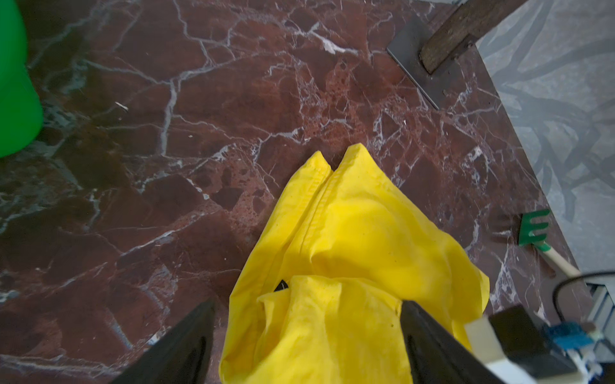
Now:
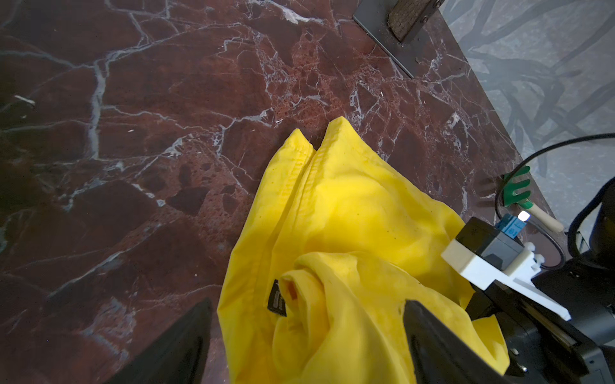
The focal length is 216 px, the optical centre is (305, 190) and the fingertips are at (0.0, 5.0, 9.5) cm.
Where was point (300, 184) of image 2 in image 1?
[315, 200]
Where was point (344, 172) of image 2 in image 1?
[356, 195]
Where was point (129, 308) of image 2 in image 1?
[174, 275]
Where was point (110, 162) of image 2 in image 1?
[173, 159]
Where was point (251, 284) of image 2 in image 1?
[262, 279]
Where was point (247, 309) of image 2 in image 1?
[252, 301]
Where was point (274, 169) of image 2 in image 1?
[295, 184]
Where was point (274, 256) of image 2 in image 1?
[285, 259]
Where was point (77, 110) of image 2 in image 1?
[155, 116]
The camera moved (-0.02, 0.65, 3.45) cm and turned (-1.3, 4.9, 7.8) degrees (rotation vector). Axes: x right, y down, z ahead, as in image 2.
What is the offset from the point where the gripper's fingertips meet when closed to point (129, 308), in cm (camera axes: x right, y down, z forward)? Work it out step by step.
Same point in image 1: (174, 275)
Lens distortion: small
With the camera's turn undone = (174, 275) rotated by (1.3, -4.9, -7.8) degrees = (162, 293)
Disparity in x = 162 - 129 = 33 px
Pixels from centre = 162 - 305 = -143 px
Depth = (focal length * move right - pixels from centre * move ahead) / disparity = (216 * (-0.02) - (-143) * 3.45) / 33 = (-4.32 - (-493.35)) / 33 = 489.03 / 33 = 14.8 cm
Right of the camera: about -12.2 cm
Down from the camera: about 7.6 cm
From the fingertips = (right, down, depth) - fingertips = (-12.2, 7.6, 14.8) - (0.0, 5.0, 9.5) = (-12.2, 2.6, 5.3) cm
Would the fingertips close on that exact spot? no
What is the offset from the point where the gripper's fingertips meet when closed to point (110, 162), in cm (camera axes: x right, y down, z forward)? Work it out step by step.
Same point in image 1: (173, 159)
Lens distortion: small
With the camera's turn undone = (173, 159) rotated by (1.3, -4.9, -7.8) degrees = (142, 173)
Disparity in x = 142 - 110 = 32 px
Pixels from centre = 142 - 305 = -163 px
Depth = (focal length * move right - pixels from centre * move ahead) / disparity = (216 * (-0.02) - (-163) * 3.45) / 32 = (-4.32 - (-562.35)) / 32 = 558.03 / 32 = 17.4 cm
Right of the camera = (x - centre x) * depth / focal length = (110 - 305) * 17.4 / 216 = -15.7 cm
Down from the camera = (y - centre y) * depth / focal length = (162 - 190) * 17.4 / 216 = -2.3 cm
From the fingertips = (right, down, depth) - fingertips = (-15.7, -2.3, 17.4) - (0.0, 5.0, 9.5) = (-15.7, -7.3, 7.9) cm
Would the fingertips close on that exact spot? no
